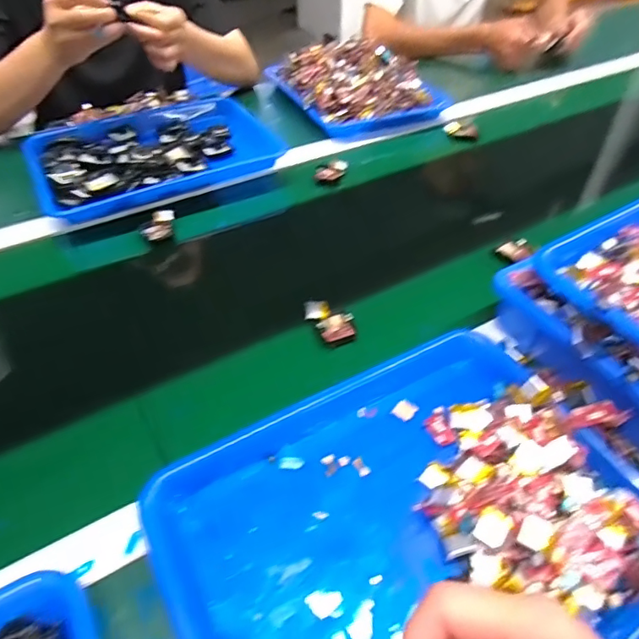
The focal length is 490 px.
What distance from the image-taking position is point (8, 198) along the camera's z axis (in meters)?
0.800

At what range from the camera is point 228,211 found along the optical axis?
2.270 feet

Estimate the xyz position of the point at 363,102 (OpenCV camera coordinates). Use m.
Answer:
(0.071, -0.356, 0.804)

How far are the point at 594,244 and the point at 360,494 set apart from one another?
309 millimetres

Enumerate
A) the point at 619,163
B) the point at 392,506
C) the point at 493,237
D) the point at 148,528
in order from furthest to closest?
the point at 493,237
the point at 619,163
the point at 392,506
the point at 148,528

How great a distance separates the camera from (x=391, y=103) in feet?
2.576

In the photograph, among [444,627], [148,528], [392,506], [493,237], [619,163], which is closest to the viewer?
[444,627]

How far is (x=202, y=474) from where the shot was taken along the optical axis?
0.374 meters

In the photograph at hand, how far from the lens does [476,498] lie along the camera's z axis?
0.355 meters

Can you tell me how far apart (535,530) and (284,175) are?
0.550 meters

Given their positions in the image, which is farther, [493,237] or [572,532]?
[493,237]

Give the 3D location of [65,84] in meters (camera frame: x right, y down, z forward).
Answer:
(-0.449, -0.414, 0.863)

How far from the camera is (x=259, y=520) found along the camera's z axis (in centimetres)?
35.9

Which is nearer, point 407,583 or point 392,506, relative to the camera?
point 407,583

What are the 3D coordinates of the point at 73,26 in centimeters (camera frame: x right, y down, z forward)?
(-31.4, -37.4, 62.2)

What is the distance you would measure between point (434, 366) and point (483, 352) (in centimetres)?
4.7

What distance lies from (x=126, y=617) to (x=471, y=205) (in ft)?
4.303

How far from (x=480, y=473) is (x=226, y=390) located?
26.1cm

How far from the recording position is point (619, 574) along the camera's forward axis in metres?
0.325

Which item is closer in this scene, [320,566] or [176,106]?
[320,566]

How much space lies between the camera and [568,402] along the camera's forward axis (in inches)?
17.34

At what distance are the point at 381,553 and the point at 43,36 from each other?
73.0cm

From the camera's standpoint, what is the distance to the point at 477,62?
3.395 feet
